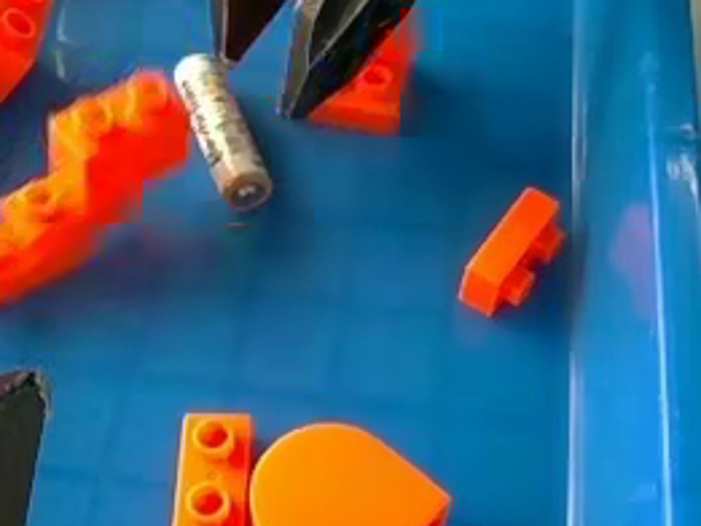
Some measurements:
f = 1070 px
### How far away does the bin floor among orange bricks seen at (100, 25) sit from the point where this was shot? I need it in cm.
approx. 30.1 cm

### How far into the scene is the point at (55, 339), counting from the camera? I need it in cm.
approx. 24.1 cm

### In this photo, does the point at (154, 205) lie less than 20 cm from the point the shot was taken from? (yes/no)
no

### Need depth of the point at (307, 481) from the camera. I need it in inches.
approx. 7.5 in

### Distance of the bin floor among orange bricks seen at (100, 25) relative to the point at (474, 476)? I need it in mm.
approx. 165 mm

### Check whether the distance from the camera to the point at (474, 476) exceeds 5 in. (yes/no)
yes

